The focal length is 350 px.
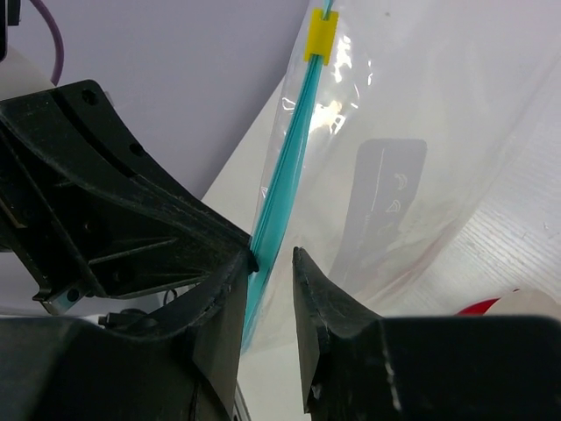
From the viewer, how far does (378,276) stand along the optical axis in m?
0.362

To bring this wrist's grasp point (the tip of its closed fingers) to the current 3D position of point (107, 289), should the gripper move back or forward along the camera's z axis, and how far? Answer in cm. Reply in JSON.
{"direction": "forward", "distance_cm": 2.3}

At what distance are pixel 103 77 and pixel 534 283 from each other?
0.627 metres

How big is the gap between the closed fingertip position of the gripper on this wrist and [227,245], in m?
0.022

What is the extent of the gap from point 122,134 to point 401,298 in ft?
0.926

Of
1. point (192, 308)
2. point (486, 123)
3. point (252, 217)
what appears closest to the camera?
point (192, 308)

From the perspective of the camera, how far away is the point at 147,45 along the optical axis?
0.556 metres

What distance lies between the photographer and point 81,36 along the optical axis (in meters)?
0.516

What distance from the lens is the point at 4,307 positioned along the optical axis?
0.694 meters

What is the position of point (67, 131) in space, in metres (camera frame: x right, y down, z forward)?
(-0.098, -0.037, 0.156)

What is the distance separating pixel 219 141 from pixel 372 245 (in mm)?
427

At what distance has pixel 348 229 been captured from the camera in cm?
41.2

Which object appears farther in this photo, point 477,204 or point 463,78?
point 463,78

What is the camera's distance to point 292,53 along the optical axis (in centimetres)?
64.7

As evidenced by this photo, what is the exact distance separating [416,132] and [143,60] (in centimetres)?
44.9

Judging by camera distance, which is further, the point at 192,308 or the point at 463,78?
the point at 463,78

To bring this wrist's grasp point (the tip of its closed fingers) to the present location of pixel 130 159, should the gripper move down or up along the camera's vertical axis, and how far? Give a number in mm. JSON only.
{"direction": "up", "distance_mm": 45}

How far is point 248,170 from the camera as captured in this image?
0.615 metres

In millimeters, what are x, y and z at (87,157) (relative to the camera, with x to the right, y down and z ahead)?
(-89, -25, 157)

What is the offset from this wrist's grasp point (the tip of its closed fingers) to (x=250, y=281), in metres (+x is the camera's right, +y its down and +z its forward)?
(-0.010, 0.013, 0.014)

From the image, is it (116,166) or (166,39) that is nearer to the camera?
(116,166)

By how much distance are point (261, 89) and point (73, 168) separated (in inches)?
22.43

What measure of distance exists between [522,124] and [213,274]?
32.4 cm

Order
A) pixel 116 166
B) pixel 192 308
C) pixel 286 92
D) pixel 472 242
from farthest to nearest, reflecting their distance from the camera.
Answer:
pixel 286 92 > pixel 472 242 > pixel 116 166 > pixel 192 308

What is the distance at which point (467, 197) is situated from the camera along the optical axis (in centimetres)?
32.2

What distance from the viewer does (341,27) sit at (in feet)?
1.775

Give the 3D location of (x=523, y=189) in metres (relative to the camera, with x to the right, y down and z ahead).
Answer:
(0.205, -0.020, 0.290)
